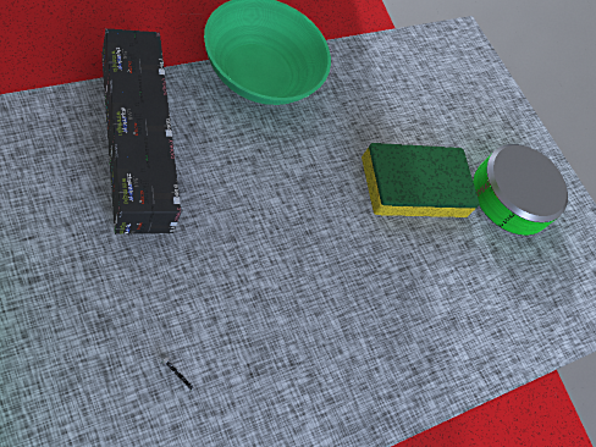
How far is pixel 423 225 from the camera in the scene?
2.277 ft

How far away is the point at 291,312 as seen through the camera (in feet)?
2.00

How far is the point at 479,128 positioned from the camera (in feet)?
2.54

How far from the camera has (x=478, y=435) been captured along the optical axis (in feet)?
2.01

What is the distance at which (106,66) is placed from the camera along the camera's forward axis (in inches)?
24.94

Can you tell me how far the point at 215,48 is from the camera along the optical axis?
0.69 meters

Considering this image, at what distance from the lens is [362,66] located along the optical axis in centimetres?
76.4
